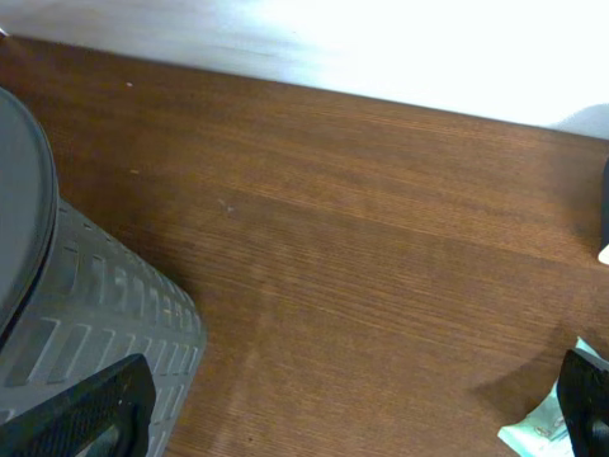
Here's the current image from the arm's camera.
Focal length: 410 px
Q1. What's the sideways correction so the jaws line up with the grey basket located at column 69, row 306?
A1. 13.4 cm left

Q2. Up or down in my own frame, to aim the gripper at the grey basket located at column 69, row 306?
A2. down

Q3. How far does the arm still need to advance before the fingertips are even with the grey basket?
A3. 8.3 cm

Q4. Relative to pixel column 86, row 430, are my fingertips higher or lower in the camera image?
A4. higher

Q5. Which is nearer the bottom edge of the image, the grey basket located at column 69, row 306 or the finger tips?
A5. the finger tips

